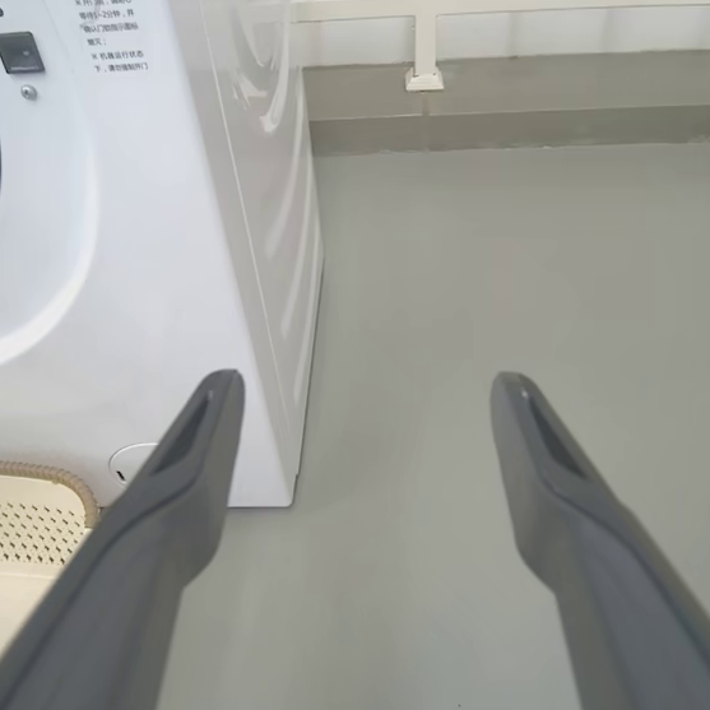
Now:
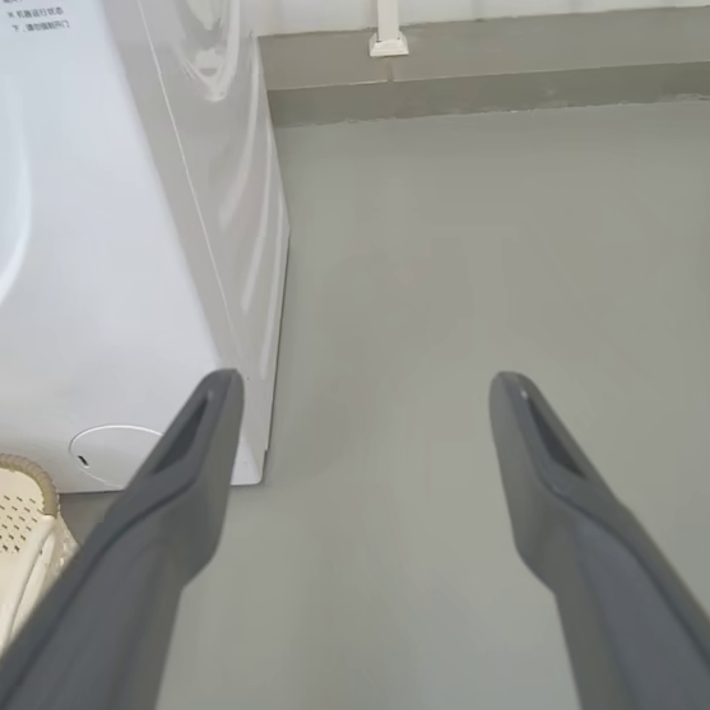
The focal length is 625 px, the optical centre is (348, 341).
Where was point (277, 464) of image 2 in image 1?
[306, 487]
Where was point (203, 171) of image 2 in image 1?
[255, 202]
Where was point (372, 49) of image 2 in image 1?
[409, 83]
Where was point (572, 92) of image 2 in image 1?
[605, 130]
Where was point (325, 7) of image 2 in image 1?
[364, 41]
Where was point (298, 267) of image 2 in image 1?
[331, 293]
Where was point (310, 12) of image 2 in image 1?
[349, 46]
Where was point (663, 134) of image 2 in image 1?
[695, 174]
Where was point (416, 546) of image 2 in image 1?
[443, 575]
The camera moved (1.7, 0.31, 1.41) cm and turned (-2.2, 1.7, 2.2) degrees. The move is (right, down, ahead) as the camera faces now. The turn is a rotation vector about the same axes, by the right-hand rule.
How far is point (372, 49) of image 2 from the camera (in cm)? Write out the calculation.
Match in image 1: (409, 83)
Lens distortion: small
Without the rotation = (409, 83) rotated by (2.2, -1.7, -2.2) degrees = (381, 53)
Parallax in x = 381 - 372 = 9 px, too small to triangulate
Depth by eye ~ 120.3 cm
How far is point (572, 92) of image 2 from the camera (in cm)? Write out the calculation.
Match in image 1: (605, 130)
Lens distortion: small
Without the rotation = (605, 130) rotated by (2.2, -1.7, -2.2) degrees = (578, 96)
Parallax in x = 578 - 572 = 6 px, too small to triangulate
Depth by eye ~ 112.7 cm
